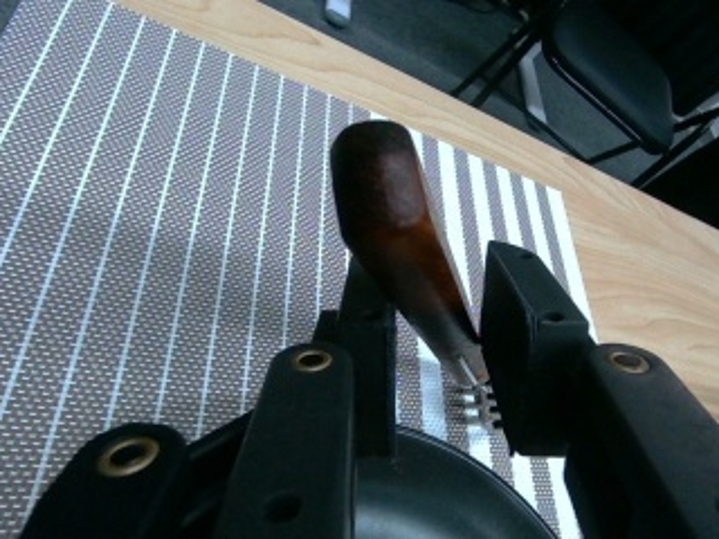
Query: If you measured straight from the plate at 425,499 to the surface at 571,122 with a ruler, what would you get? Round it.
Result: 178 cm
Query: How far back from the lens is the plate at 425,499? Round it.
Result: 17 cm
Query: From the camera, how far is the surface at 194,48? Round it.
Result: 23 cm
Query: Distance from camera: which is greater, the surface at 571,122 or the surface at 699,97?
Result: the surface at 699,97
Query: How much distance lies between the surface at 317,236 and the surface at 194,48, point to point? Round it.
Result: 10 cm
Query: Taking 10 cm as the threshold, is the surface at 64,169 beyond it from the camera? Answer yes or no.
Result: yes
